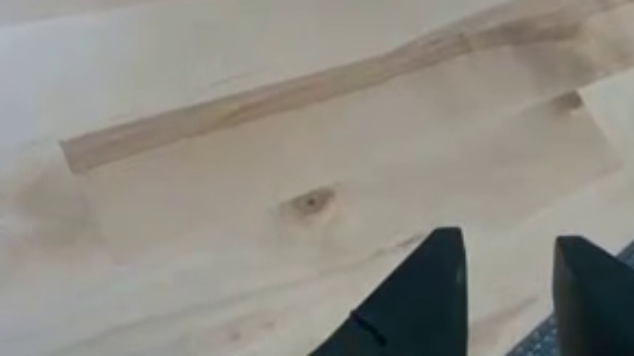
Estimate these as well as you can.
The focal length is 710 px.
the spot at (353, 234) depth value ... 256 millimetres.
the spot at (359, 36) range from camera ... 296 millimetres.
camera proximity the spot at (584, 343) vs the spot at (77, 103) ... The spot at (584, 343).
the spot at (597, 77) depth value ... 338 millimetres.
closer: the spot at (468, 68) or the spot at (302, 215) ... The spot at (302, 215).
dist the spot at (584, 343) to the spot at (468, 68) ... 238 millimetres.
